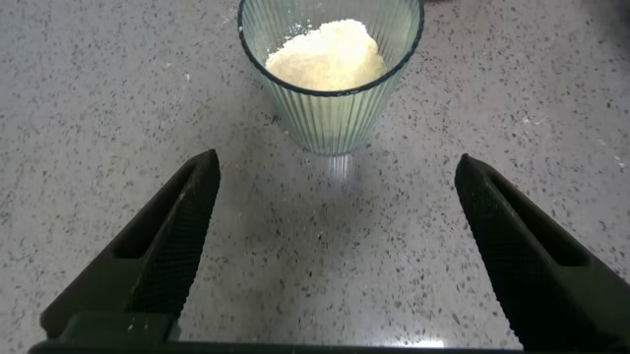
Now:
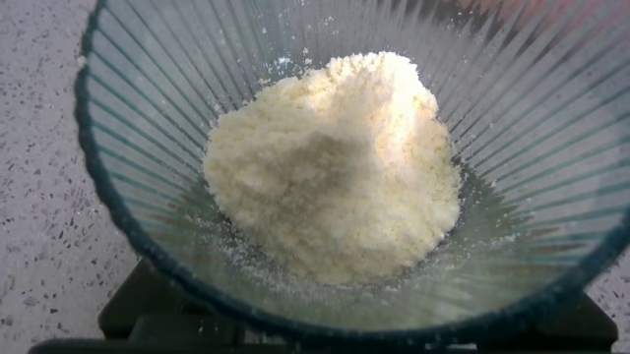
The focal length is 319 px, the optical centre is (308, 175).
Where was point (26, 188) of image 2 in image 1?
[126, 108]
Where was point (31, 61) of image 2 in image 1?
[113, 24]
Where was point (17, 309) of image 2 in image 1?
[134, 177]
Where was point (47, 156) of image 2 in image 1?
[136, 88]
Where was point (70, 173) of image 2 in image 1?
[153, 98]
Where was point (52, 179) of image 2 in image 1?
[142, 102]
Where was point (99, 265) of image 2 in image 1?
[181, 151]
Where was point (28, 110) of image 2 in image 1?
[117, 58]
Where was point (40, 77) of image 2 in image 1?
[122, 35]
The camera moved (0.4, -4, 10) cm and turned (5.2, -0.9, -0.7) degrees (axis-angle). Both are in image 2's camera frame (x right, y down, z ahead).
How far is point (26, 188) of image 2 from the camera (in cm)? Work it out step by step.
Match in image 1: (126, 108)
Lens distortion: small
Without the rotation = (126, 108) rotated by (-5.2, 0.9, 0.7) degrees = (136, 136)
Disparity in x = 136 − 26 = 110 px
Pixels from centre = 136 − 308 = -172 px
Depth = (focal length × move right − pixels from centre × move ahead) / disparity = (319 × 0.4 − (-172) × 10) / 110 = (127.6 − (-1720)) / 110 = 1847.6 / 110 = 16.8 cm
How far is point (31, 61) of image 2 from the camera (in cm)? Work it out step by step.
Match in image 1: (113, 24)
Lens distortion: small
Without the rotation = (113, 24) rotated by (-5.2, 0.9, 0.7) degrees = (129, 57)
Disparity in x = 129 − 31 = 98 px
Pixels from centre = 129 − 308 = -179 px
Depth = (focal length × move right − pixels from centre × move ahead) / disparity = (319 × 0.4 − (-179) × 10) / 98 = (127.6 − (-1790)) / 98 = 1917.6 / 98 = 19.6 cm
